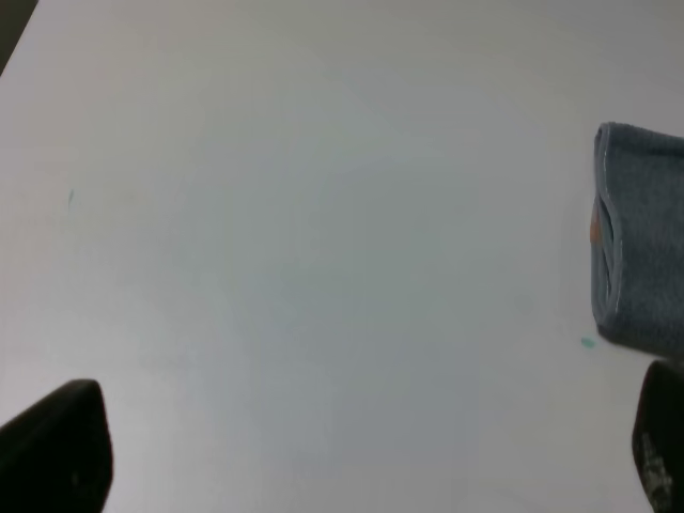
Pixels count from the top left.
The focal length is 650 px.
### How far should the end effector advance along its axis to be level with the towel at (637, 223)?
26.8 centimeters

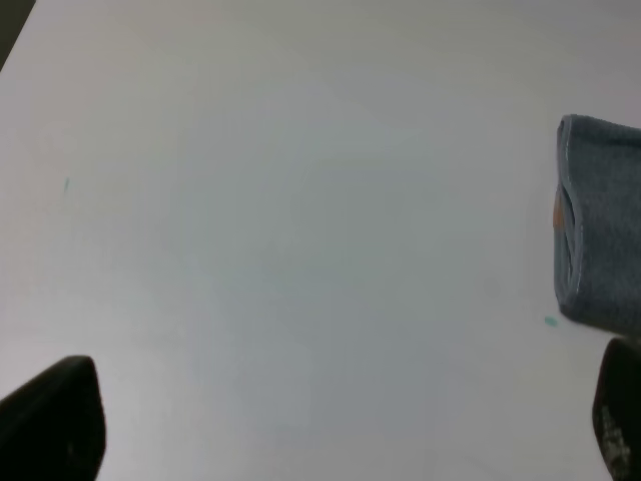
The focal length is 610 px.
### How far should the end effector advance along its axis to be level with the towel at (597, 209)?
26.8 centimeters

